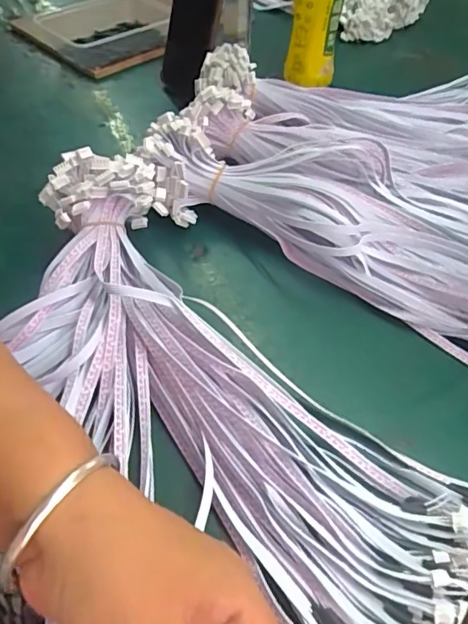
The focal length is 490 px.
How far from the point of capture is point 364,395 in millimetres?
351

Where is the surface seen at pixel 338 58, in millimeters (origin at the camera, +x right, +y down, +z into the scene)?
(158, -385, 719)

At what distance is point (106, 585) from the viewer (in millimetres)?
179

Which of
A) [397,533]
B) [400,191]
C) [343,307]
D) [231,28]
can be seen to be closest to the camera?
[397,533]

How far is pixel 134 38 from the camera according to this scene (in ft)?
2.129

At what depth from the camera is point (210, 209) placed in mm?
465

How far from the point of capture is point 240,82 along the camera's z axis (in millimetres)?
514

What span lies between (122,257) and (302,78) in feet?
1.234

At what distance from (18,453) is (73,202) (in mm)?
235

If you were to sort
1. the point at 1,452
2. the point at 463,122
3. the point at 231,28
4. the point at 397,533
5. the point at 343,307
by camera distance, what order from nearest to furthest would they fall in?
the point at 1,452 → the point at 397,533 → the point at 343,307 → the point at 463,122 → the point at 231,28

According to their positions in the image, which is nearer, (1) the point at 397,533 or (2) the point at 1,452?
(2) the point at 1,452

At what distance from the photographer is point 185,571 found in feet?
0.620

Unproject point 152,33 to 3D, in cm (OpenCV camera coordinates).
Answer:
(-10.9, -37.5, 65.1)

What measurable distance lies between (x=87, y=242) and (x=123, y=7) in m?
0.497

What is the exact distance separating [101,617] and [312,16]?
1.975ft

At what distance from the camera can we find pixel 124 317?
1.153 ft

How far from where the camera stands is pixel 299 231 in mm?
392

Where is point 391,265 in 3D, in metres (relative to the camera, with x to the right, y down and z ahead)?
(0.132, -0.039, 0.402)

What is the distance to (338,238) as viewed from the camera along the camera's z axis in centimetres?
38.5

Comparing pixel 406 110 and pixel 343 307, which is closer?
pixel 343 307

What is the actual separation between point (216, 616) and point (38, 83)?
0.640 meters

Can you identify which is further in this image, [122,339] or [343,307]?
[343,307]

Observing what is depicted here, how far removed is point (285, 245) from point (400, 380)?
0.509ft
